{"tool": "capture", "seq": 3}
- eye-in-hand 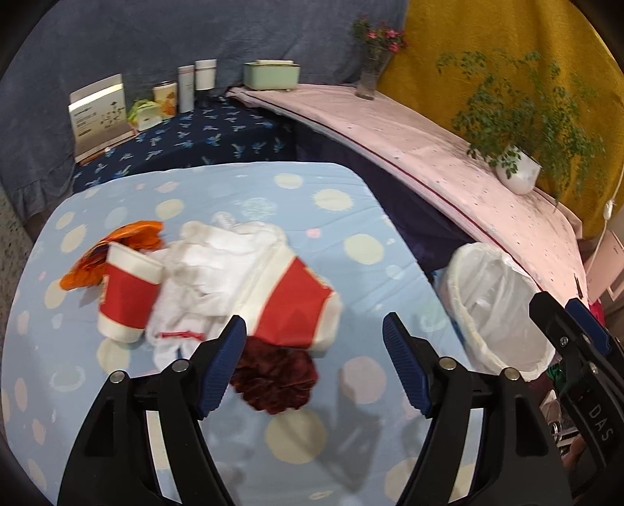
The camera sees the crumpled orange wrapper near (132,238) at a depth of 207 millimeters.
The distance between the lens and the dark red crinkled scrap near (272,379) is 160 millimeters.
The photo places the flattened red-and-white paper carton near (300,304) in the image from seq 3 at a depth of 196 millimeters.
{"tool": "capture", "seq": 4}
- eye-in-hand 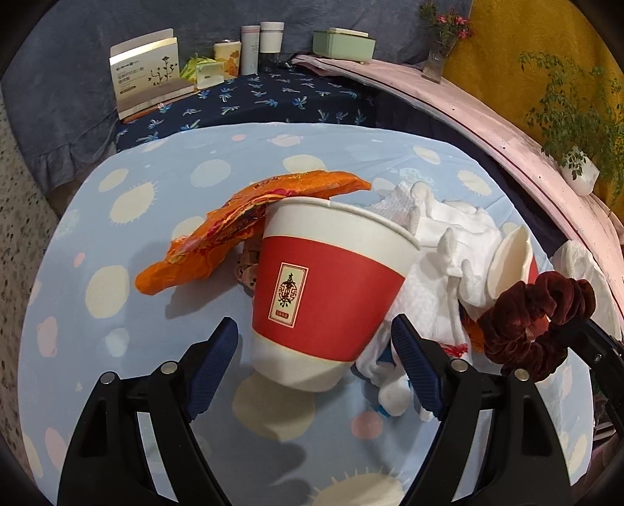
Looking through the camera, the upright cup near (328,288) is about 102 millimeters away.
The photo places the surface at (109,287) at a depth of 144 millimeters.
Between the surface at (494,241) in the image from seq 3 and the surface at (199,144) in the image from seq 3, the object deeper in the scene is the surface at (199,144) in the image from seq 3.
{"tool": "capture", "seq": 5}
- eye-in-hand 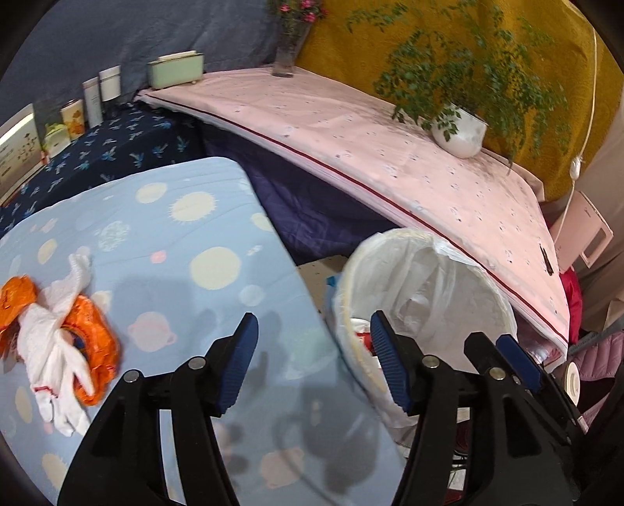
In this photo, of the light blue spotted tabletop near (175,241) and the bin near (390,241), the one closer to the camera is the light blue spotted tabletop.
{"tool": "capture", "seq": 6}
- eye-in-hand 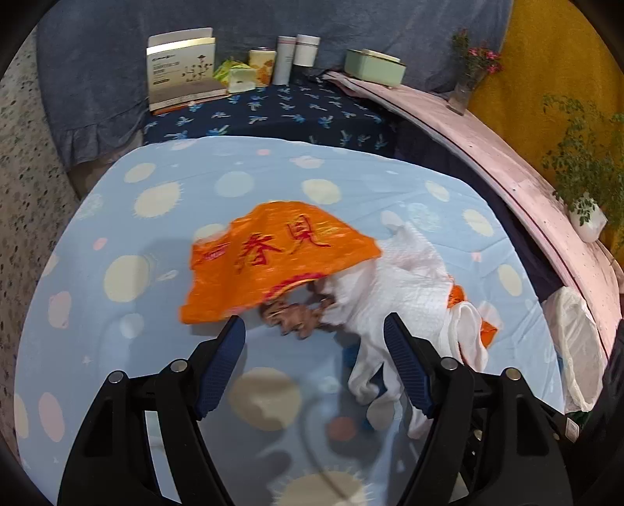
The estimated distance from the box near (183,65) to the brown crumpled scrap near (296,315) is 757 millimeters.
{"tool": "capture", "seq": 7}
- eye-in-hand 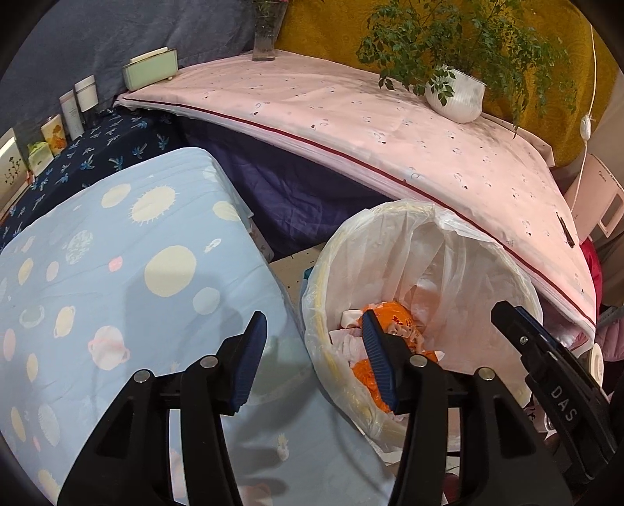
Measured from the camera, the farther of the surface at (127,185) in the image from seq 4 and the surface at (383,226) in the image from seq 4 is the surface at (127,185) in the image from seq 4.
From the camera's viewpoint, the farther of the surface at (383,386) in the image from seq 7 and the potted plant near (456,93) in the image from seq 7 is the potted plant near (456,93) in the image from seq 7.
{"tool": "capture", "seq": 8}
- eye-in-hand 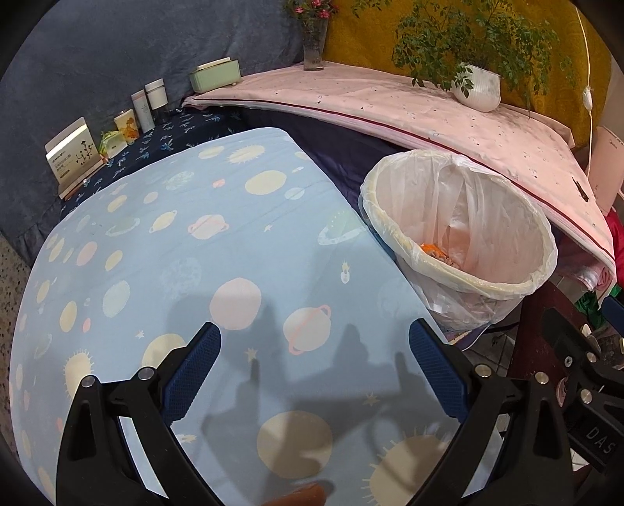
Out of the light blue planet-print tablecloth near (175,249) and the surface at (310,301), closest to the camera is the surface at (310,301).
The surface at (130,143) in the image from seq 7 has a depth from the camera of 455 millimeters.
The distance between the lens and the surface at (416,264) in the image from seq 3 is 314 millimeters.
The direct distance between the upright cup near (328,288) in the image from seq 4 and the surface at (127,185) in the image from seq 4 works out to 278 millimeters.
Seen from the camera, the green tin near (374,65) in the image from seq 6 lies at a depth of 605 millimeters.
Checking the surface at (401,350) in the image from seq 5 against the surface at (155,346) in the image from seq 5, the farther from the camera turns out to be the surface at (155,346) in the image from seq 5.
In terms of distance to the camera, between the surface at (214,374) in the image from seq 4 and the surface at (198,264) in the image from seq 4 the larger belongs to the surface at (198,264) in the image from seq 4.
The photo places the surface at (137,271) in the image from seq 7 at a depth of 182 millimeters.
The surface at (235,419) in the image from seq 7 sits 126 millimeters from the camera.
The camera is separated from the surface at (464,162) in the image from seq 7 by 312 millimeters.
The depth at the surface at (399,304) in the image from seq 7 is 362 millimeters.
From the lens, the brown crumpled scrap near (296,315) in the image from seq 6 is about 161 millimeters away.
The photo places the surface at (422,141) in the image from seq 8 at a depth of 330 millimeters.
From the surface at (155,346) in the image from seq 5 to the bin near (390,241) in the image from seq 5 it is 291 millimeters.
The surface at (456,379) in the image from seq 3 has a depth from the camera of 62 millimeters.
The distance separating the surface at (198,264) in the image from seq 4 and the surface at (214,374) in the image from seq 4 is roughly 66 millimeters.
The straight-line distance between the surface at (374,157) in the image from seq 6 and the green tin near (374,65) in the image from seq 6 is 542 millimeters.
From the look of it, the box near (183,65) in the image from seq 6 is 462 millimeters from the camera.
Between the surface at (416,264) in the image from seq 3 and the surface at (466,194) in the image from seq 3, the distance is 253 millimeters.
